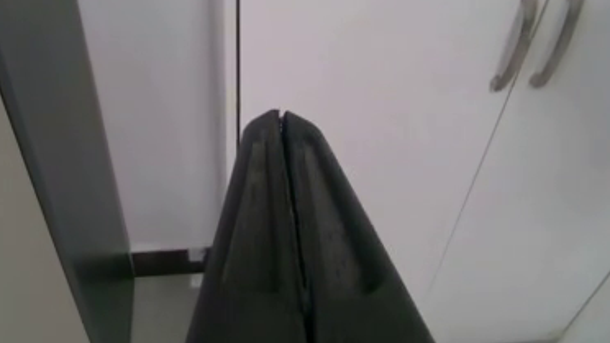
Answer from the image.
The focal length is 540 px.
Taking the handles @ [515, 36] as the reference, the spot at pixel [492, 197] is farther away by 14.3 centimetres.
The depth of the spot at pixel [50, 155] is 54.0 centimetres.
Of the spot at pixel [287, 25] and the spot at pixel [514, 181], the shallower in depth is the spot at pixel [287, 25].
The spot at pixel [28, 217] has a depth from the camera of 53.1 centimetres.
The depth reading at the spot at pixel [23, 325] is 64.7 centimetres.
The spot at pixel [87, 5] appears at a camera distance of 68.9 centimetres.
